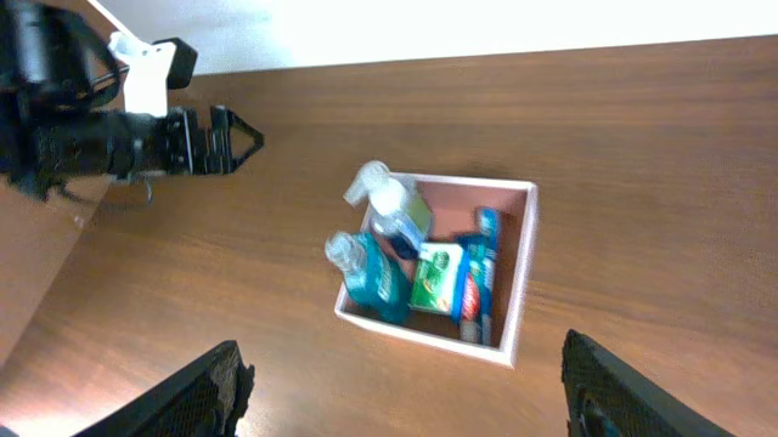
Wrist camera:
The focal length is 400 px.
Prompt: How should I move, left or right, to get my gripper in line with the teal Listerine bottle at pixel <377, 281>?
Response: Left.

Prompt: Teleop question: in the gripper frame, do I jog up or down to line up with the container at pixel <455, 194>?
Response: Down.

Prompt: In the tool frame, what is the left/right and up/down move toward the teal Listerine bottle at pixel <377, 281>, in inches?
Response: Left by 0.4 inches, down by 6.8 inches.

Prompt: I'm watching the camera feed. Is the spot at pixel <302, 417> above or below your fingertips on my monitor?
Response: Below.

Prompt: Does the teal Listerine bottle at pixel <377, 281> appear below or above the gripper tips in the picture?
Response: Above.

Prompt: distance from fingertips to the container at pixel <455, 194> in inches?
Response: 17.1 inches.

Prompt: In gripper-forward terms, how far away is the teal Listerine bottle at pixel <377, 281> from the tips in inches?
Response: 11.6 inches.

